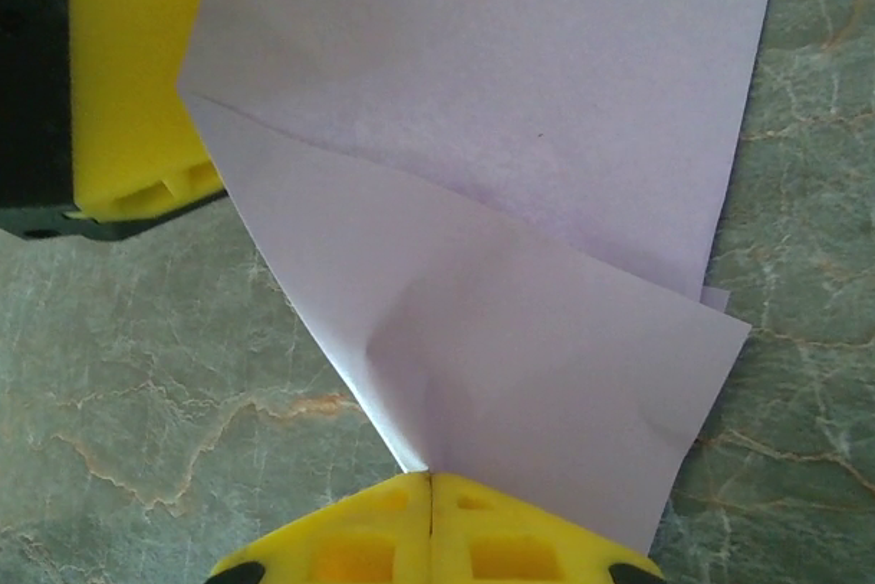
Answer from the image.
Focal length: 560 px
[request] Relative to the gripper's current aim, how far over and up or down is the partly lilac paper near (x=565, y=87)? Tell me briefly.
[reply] Just 28 mm to the right and 59 mm up.
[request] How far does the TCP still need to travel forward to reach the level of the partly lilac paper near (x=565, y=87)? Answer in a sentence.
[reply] The partly lilac paper near (x=565, y=87) is 62 mm ahead.
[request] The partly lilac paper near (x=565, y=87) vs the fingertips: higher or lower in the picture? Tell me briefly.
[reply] The partly lilac paper near (x=565, y=87) is higher in the picture.
